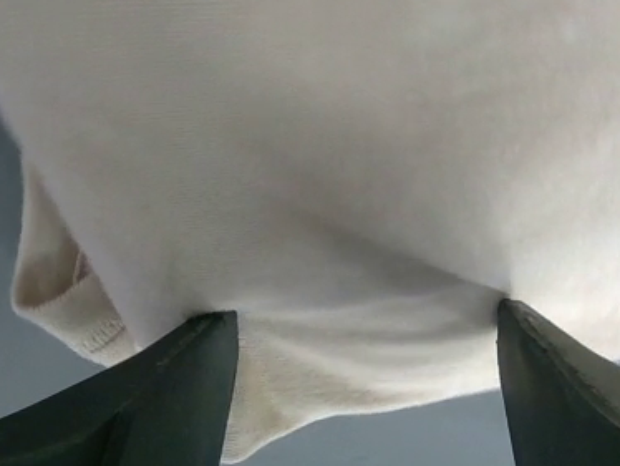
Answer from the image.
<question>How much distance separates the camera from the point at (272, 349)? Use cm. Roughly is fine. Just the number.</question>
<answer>15</answer>
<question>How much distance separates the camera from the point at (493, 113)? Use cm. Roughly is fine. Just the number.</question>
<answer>12</answer>
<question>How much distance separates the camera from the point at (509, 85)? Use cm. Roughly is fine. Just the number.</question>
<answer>11</answer>
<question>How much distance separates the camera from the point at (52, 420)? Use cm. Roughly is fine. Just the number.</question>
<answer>8</answer>
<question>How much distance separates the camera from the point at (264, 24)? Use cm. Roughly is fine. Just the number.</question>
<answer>10</answer>
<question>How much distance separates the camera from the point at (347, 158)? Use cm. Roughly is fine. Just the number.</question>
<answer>12</answer>
